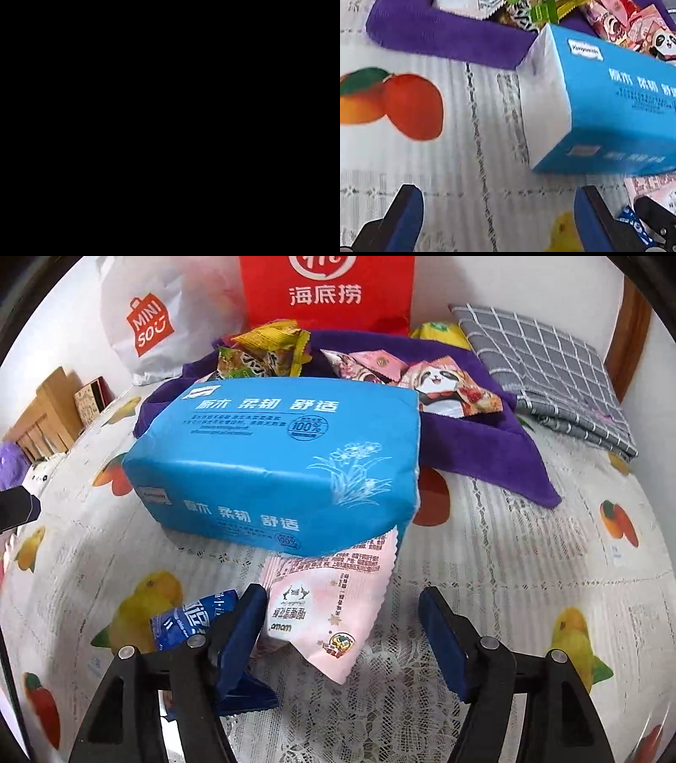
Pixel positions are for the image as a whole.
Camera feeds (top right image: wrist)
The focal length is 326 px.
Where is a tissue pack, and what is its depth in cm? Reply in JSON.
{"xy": [610, 107], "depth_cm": 19.6}
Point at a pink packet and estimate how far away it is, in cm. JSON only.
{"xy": [673, 191], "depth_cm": 23.6}
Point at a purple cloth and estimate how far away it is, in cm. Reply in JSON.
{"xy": [420, 17], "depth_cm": 21.5}
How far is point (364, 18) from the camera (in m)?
0.233
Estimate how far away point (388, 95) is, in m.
0.207
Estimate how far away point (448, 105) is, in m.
0.222
